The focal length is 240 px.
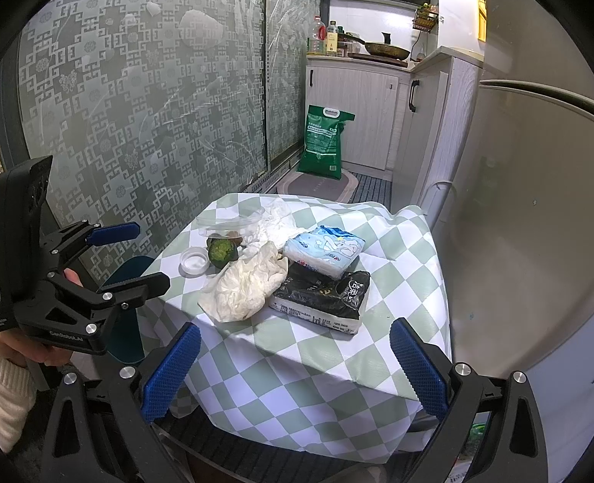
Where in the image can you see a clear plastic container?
(229,221)

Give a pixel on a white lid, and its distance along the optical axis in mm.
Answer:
[194, 261], 221 mm

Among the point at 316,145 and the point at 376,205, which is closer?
the point at 376,205

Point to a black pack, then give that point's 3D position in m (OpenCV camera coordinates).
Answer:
[321,298], at (0.018, 0.041, 0.166)

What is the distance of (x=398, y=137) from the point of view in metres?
1.170

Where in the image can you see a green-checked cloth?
[332,351]

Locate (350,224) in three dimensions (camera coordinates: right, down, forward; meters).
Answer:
(0.061, -0.020, 0.263)

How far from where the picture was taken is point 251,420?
0.172 meters

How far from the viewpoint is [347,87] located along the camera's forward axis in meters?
1.093

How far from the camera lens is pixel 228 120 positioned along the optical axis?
27.81 inches

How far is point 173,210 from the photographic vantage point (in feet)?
1.972

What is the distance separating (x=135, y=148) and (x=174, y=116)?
0.144m

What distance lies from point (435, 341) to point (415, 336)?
9.4 centimetres

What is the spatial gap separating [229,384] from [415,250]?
22.7 centimetres

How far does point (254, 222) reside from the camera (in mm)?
269

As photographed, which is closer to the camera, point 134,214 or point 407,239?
point 407,239

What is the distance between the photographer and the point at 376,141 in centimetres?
123.9

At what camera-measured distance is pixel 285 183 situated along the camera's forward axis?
124.3 centimetres

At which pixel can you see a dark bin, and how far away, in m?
[127,333], 0.430 m

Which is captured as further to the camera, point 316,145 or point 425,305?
point 316,145

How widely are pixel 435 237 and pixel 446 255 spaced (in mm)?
109

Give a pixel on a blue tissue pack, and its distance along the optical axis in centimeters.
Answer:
(326, 248), 19.9 centimeters

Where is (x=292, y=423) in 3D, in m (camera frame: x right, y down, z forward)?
(-0.004, 0.163, 0.165)
